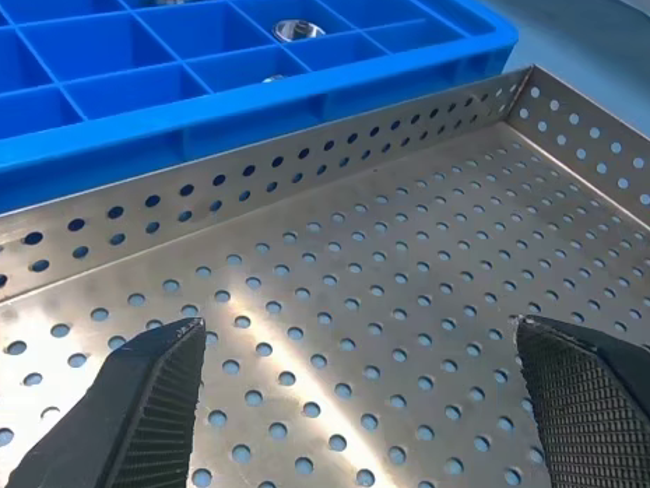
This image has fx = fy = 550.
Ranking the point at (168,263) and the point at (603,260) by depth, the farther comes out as the point at (603,260).
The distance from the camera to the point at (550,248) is 32 cm.
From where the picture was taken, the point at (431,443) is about 22 cm away.
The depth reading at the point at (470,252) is 30 cm.
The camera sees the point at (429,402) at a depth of 23 cm.
